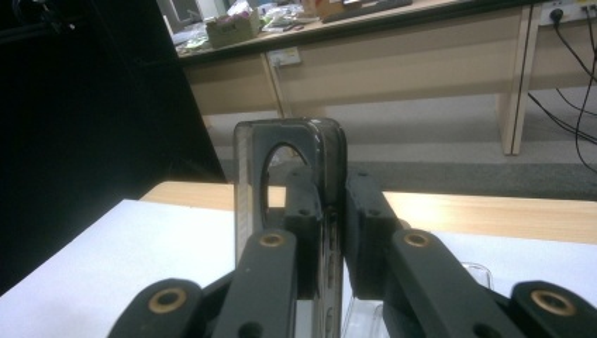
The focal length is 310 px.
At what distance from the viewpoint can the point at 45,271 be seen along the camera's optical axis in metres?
0.49

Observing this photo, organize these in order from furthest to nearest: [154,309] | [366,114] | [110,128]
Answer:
[366,114] > [110,128] > [154,309]

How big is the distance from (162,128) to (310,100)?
2.664 feet

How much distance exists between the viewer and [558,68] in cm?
121.0

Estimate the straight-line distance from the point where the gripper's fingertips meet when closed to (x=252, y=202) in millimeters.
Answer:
34

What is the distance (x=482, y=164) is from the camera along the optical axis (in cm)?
152.1

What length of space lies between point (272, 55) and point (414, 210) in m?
1.45

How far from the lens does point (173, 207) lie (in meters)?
0.57

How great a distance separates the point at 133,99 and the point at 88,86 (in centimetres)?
18.8

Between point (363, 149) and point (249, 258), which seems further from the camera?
point (363, 149)

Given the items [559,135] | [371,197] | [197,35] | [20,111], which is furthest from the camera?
[197,35]

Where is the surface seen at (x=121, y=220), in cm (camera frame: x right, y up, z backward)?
(-33.0, -9.6, -57.0)

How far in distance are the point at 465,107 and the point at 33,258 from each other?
2369mm

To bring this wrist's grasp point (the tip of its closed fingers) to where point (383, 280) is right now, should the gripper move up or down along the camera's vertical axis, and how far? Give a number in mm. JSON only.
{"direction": "down", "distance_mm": 21}

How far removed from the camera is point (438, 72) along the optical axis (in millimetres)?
1440

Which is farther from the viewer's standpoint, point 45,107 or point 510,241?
point 45,107

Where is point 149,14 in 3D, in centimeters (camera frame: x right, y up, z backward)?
(-61.4, 64.0, -125.8)

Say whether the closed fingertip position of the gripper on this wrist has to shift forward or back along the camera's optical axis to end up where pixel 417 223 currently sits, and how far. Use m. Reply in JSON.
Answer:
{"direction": "forward", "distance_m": 0.288}

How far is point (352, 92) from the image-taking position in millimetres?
1661

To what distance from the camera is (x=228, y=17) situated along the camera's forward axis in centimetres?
162.0

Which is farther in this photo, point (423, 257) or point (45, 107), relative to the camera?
point (45, 107)

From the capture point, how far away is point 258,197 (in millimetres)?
128

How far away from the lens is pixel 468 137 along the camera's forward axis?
175.3 cm

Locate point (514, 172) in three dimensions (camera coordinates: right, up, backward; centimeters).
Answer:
(101.0, -1.5, -142.0)

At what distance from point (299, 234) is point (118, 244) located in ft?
1.76

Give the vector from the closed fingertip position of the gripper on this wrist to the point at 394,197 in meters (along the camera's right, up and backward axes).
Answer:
(0.136, -0.036, -0.347)

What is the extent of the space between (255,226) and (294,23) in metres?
1.77
